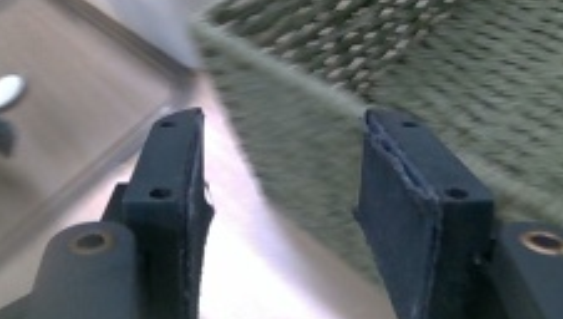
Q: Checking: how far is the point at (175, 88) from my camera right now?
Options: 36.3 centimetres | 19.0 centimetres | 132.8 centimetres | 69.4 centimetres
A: 36.3 centimetres
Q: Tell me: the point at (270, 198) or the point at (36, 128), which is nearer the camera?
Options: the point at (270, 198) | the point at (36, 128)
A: the point at (270, 198)
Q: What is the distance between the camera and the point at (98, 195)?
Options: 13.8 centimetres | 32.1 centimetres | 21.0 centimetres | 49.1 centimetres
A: 32.1 centimetres
